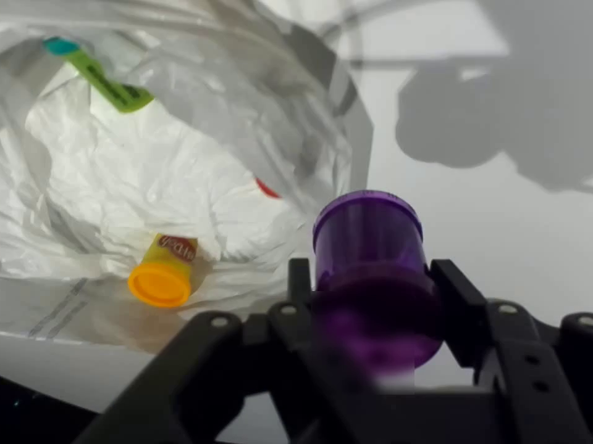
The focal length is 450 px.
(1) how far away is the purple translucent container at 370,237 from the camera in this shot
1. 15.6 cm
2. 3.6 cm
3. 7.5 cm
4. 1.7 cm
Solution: 1. 15.6 cm
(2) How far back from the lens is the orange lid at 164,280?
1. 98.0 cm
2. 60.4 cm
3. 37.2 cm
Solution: 3. 37.2 cm
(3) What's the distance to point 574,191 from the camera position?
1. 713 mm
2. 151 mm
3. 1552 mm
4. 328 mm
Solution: 4. 328 mm
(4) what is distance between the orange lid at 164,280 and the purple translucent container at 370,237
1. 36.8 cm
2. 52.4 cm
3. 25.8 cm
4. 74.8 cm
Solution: 3. 25.8 cm
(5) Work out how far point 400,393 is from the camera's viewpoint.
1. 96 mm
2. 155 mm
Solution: 1. 96 mm
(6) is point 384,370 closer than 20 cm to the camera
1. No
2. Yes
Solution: 2. Yes
